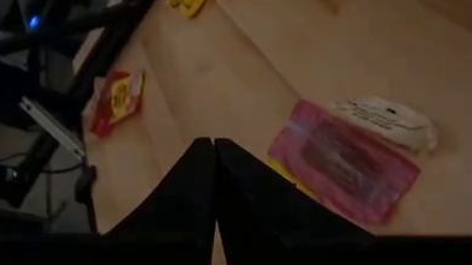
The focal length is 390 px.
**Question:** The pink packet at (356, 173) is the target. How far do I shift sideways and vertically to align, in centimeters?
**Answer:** Right by 11 centimetres / down by 10 centimetres

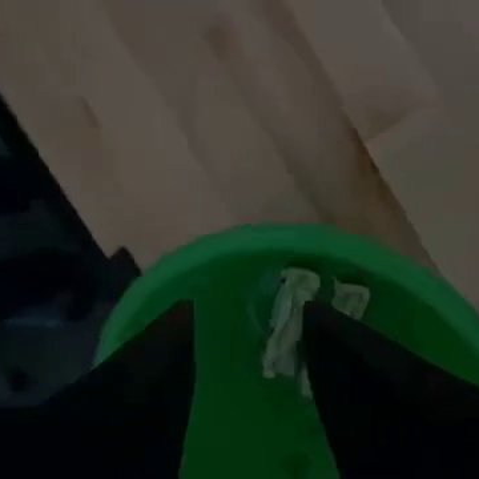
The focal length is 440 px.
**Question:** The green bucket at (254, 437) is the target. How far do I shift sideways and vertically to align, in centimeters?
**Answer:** Right by 1 centimetre / down by 14 centimetres

